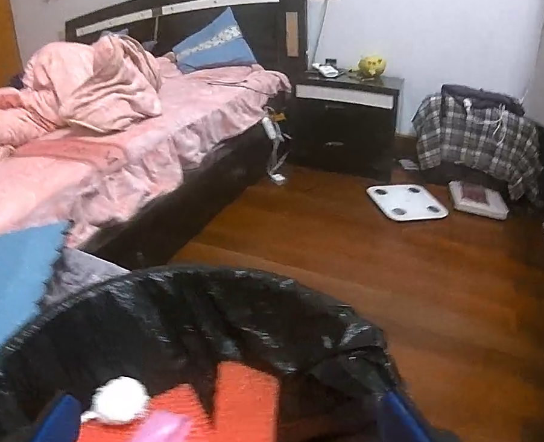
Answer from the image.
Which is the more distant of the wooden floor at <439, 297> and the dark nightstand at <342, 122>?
the dark nightstand

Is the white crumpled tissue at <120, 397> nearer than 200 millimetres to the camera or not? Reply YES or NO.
NO

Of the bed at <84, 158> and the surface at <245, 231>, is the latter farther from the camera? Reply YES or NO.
YES

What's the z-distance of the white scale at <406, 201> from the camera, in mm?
1585 millimetres

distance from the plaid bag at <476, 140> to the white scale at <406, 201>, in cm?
49.2 centimetres

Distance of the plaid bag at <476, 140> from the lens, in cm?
155.8 centimetres

